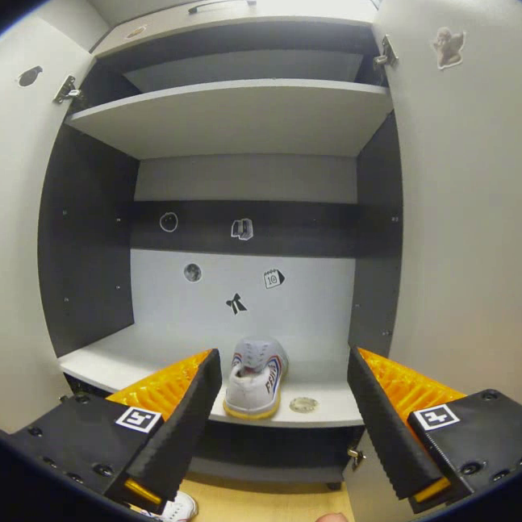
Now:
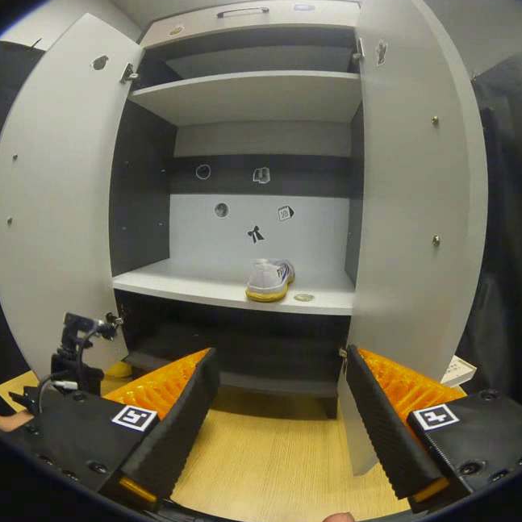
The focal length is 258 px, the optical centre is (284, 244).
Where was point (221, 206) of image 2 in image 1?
[192, 268]
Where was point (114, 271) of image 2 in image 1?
[59, 350]
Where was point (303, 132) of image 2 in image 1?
[297, 170]
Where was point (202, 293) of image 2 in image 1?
hidden
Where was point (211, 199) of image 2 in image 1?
[180, 258]
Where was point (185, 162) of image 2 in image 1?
[148, 209]
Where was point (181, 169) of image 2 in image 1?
[142, 218]
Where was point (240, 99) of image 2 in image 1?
[213, 124]
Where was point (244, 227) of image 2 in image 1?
[221, 294]
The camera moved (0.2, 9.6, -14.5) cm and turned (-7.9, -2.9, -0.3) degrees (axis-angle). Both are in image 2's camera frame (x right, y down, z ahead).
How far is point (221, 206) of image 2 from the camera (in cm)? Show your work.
Match in image 1: (192, 268)
Lens distortion: too large to triangulate
Estimated depth ~ 65.1 cm
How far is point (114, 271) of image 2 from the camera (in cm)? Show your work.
Match in image 1: (59, 350)
Lens distortion: too large to triangulate
Estimated depth ~ 44.7 cm
